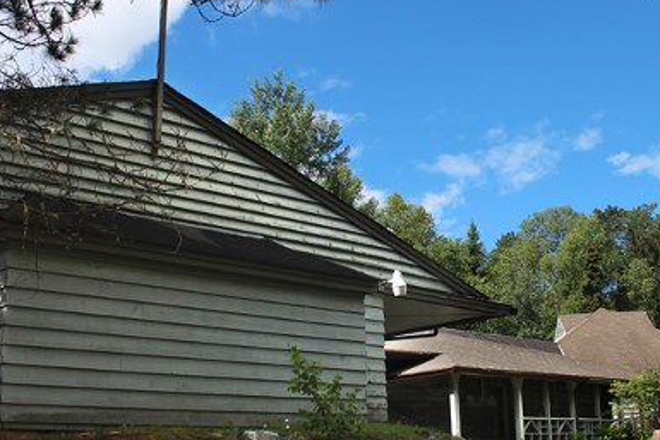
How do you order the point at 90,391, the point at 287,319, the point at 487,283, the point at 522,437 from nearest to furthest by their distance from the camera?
1. the point at 90,391
2. the point at 287,319
3. the point at 522,437
4. the point at 487,283

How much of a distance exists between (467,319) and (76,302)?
26.6 ft

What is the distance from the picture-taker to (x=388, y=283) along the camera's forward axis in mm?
13269

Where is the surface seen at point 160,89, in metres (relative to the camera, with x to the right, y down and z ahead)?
(-2.42, -1.86, 12.38)

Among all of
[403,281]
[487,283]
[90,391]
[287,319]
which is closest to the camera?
[90,391]

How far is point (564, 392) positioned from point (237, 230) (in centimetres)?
2063

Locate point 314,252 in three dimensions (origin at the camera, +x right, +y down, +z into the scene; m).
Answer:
(-0.24, 0.53, 13.35)

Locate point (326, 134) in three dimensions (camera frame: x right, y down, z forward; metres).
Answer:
(-0.14, -4.51, 44.48)

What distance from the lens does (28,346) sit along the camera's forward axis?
912 centimetres

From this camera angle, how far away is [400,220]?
2158 inches

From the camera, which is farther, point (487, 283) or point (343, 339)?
point (487, 283)

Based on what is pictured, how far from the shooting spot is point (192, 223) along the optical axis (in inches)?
475

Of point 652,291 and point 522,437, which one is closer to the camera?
point 522,437

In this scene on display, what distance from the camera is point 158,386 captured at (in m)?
9.95

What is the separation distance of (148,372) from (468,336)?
2014 cm

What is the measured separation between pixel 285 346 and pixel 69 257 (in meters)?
3.10

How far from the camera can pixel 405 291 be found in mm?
13344

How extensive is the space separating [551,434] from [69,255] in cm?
2002

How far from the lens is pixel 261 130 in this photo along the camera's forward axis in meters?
44.0

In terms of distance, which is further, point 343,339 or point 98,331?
point 343,339

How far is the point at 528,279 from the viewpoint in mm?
61380

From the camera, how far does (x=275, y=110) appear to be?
145 feet

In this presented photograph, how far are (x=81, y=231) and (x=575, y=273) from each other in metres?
54.9
